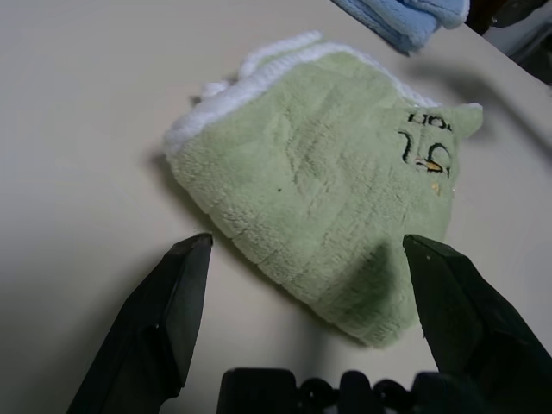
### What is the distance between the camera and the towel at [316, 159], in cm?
approx. 14.8 cm

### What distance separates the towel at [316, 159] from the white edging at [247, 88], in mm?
approx. 47 mm

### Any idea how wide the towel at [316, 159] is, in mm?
approx. 125 mm

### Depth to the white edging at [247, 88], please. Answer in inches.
approx. 6.2 in

